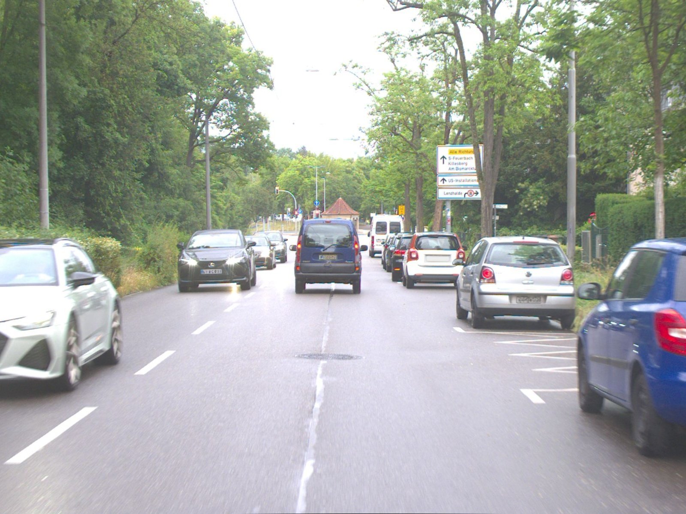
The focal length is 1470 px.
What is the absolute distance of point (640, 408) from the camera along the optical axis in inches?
409

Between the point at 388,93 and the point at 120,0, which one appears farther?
the point at 388,93

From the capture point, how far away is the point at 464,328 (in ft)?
75.5

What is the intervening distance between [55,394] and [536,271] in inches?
423

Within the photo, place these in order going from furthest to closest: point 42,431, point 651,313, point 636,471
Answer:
1. point 42,431
2. point 651,313
3. point 636,471

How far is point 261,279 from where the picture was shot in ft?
127

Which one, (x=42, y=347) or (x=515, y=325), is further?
(x=515, y=325)

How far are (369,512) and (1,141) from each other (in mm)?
46002

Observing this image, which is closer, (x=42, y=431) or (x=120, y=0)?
(x=42, y=431)

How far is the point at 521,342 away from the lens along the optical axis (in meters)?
20.2

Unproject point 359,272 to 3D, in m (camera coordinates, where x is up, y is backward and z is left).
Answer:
(-0.36, -34.91, -0.40)

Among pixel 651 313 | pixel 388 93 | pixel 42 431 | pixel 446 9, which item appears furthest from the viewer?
pixel 388 93

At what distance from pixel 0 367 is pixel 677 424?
269 inches

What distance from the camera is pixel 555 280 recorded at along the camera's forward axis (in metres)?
22.7

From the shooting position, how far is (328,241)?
3486cm

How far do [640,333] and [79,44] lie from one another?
51.4 m

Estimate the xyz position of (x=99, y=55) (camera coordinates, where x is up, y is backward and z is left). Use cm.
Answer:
(807, -5933, 982)

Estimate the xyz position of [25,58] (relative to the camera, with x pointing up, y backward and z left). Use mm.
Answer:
(7770, -57994, 12519)

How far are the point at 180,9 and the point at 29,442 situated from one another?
59.2 m

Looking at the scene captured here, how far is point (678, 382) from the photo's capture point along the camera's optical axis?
31.2ft

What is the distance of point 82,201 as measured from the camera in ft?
217

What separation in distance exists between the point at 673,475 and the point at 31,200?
45.7 metres

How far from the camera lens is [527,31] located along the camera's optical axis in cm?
4706
